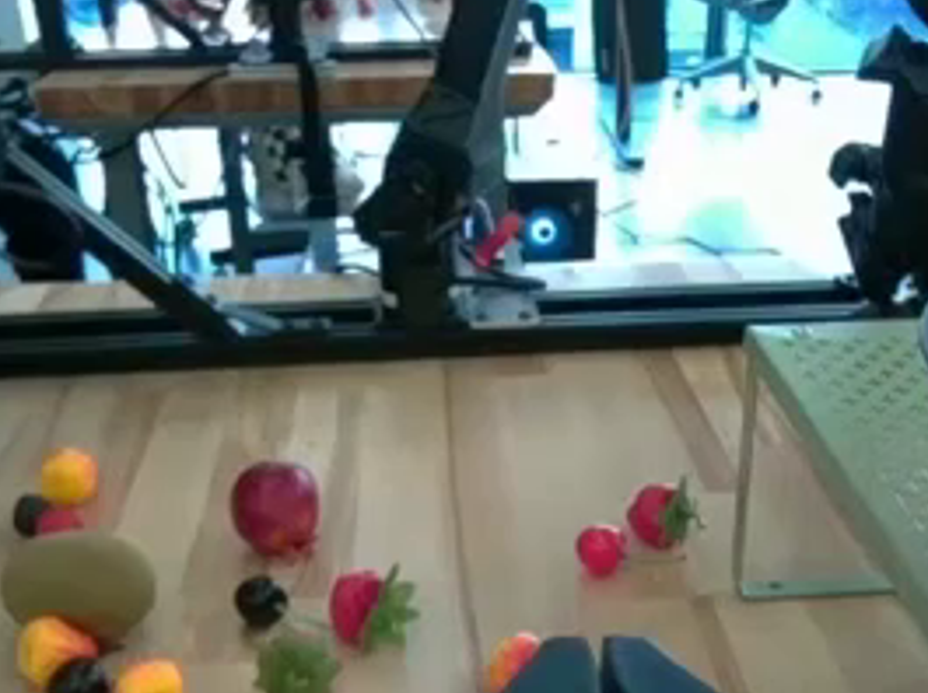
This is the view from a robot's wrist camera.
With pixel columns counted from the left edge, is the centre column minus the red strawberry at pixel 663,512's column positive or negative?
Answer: Negative.
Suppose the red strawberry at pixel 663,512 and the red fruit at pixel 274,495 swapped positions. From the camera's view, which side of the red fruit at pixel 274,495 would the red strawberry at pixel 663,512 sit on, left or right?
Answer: Left.
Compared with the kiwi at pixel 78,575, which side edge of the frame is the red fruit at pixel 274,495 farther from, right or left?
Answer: Left.
